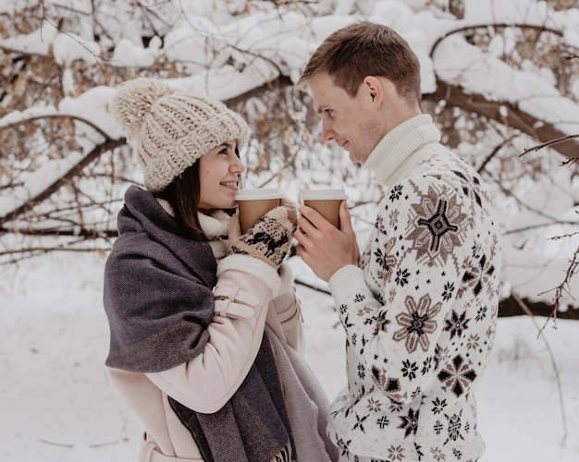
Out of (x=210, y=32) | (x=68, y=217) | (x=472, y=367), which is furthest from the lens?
(x=68, y=217)

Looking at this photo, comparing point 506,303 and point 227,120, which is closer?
point 227,120

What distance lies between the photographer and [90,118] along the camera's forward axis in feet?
10.9

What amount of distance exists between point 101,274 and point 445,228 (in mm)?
5535

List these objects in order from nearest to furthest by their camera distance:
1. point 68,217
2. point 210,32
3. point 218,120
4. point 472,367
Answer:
point 472,367 < point 218,120 < point 210,32 < point 68,217

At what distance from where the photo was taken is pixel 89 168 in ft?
13.3

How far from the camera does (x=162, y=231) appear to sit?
1578 mm

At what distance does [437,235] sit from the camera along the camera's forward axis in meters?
1.21

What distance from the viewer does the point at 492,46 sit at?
12.1 feet

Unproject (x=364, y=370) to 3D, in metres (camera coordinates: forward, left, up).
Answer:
(1.47, -0.19, -0.35)

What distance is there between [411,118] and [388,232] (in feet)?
1.12

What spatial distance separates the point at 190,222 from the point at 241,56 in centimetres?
205

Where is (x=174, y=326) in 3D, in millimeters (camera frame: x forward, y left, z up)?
(1399, 274, -228)

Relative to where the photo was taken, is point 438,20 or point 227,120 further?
point 438,20

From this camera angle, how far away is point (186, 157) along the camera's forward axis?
1620 millimetres

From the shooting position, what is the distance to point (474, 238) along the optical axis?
4.12 feet

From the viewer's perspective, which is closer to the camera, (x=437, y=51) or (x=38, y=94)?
(x=437, y=51)

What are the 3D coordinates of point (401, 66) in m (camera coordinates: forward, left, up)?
(1.46, -0.28, 0.41)

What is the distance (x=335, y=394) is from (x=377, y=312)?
9.48 ft

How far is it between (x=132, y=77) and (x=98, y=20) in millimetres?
885

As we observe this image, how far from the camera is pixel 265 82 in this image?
3.48m

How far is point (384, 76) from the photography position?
1453 millimetres

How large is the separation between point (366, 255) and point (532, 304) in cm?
300
